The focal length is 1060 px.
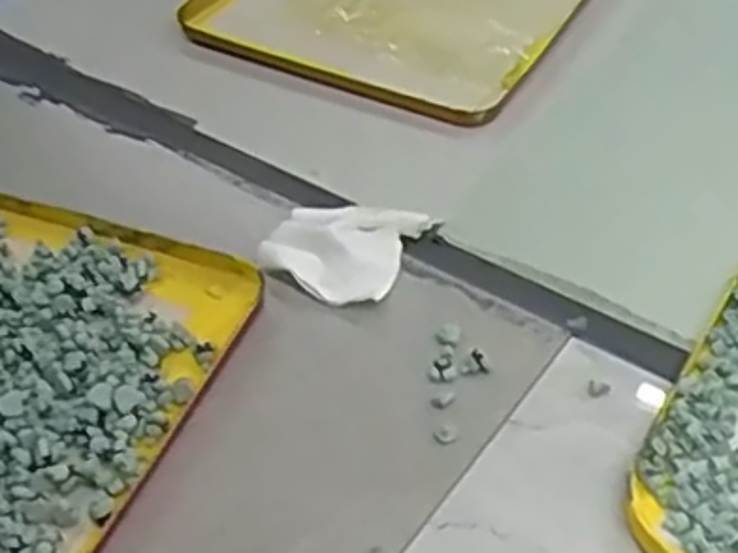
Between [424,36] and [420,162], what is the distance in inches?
5.53

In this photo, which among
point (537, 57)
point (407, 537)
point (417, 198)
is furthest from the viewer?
point (537, 57)

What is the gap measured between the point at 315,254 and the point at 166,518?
0.578 ft

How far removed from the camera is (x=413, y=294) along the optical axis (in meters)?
0.56

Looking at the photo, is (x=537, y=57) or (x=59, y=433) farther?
(x=537, y=57)

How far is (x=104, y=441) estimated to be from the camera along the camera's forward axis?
490 mm

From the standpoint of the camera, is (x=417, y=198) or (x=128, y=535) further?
(x=417, y=198)

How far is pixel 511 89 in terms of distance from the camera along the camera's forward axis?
0.68 metres

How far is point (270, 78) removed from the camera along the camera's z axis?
0.73 m

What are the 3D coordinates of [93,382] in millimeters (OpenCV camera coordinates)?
(-133, 51, 508)

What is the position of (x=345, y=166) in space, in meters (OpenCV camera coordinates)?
(-0.015, -0.071, 0.682)

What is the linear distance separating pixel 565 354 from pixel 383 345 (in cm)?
9.1

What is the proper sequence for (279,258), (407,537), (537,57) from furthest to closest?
1. (537,57)
2. (279,258)
3. (407,537)

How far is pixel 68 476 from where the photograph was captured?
47.8 cm

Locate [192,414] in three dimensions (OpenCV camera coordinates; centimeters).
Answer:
(-8.4, 6.6, 50.2)

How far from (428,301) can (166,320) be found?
136 millimetres

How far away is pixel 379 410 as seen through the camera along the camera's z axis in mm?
503

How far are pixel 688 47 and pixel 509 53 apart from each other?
0.15 meters

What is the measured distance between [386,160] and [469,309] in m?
0.16

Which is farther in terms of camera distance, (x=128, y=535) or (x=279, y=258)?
(x=279, y=258)

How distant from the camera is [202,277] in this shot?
1.882ft

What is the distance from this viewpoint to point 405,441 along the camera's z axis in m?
0.49

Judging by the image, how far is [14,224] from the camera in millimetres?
620
